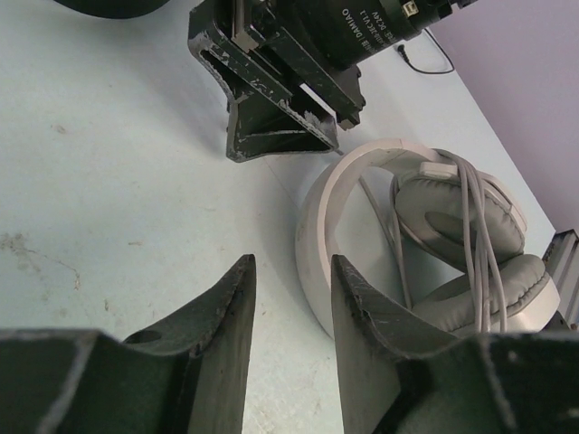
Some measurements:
Prompt: Of right or left, which half of the picture lacks the ear cup at x=429, y=198?
A: right
B: left
Response: B: left

Prompt: If the screen darkens row by row starting at the top, which of the white headset at x=514, y=298 or the ear cup at x=429, y=198 goes dark first?
A: the ear cup
B: the white headset
Response: A: the ear cup

